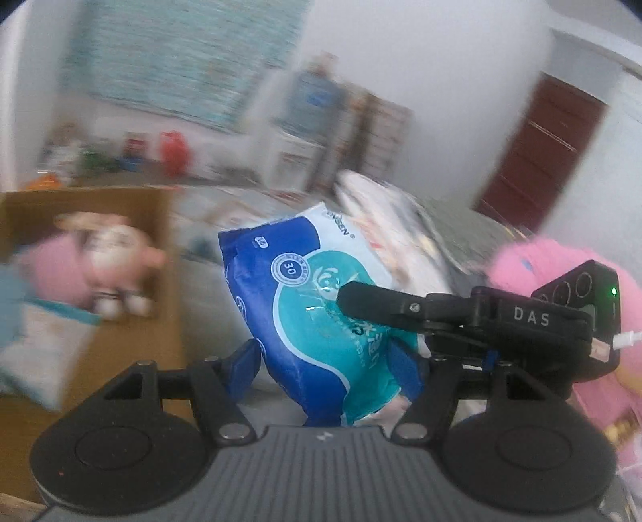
**Question:** Depth of the pink plush toy seen at column 104, row 261 from the viewer? A rough figure will do.
**Answer:** 291 mm

**Question:** In terms of depth, which comes first from the camera: the spot at column 524, row 184 or the cardboard box seen at column 122, row 325?
**Answer:** The cardboard box seen at column 122, row 325

**Question:** Give me the depth of the spot at column 386, row 297. A rough figure will do.
**Answer:** 141 mm

